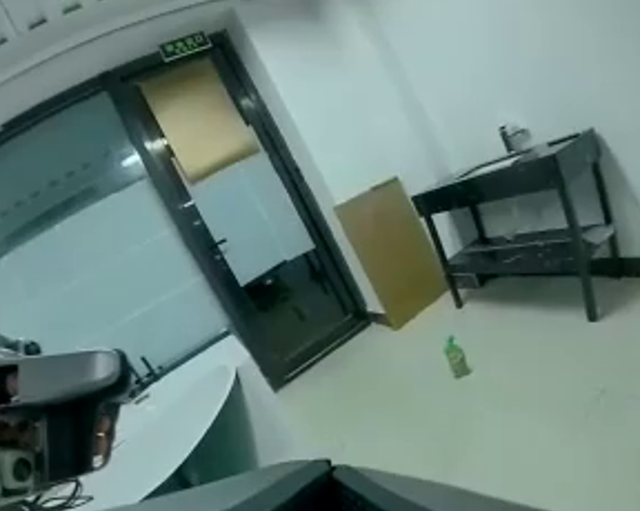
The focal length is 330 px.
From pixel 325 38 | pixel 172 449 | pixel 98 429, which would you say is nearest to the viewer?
pixel 98 429

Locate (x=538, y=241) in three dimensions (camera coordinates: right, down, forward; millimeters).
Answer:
(1214, -109, 1671)

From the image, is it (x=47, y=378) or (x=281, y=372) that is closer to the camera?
(x=47, y=378)

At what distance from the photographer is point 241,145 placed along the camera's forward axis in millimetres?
2415

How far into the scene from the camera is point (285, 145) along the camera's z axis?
248.1 centimetres

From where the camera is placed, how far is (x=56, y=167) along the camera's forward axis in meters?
1.94

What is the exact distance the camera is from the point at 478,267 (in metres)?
1.84

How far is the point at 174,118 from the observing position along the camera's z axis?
2232mm

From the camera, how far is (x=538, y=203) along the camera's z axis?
1.80 metres

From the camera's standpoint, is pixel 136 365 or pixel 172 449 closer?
pixel 172 449

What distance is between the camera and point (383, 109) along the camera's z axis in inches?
89.78

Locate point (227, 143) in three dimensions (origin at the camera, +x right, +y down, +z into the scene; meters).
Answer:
(-0.663, -0.818, 2.376)

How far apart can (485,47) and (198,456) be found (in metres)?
2.29

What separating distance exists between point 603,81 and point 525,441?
5.290ft

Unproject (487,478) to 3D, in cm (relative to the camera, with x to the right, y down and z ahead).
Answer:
(57.1, 74.5, 90.5)

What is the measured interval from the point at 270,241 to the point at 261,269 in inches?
8.73

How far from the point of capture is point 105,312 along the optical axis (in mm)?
1972

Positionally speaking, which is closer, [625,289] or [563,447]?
[563,447]

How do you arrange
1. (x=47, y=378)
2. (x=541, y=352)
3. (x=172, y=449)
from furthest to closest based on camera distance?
(x=541, y=352) → (x=172, y=449) → (x=47, y=378)

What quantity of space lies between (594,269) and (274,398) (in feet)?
6.45

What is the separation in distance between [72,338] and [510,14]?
313.6cm

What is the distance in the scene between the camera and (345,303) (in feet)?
8.71

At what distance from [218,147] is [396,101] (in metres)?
1.26
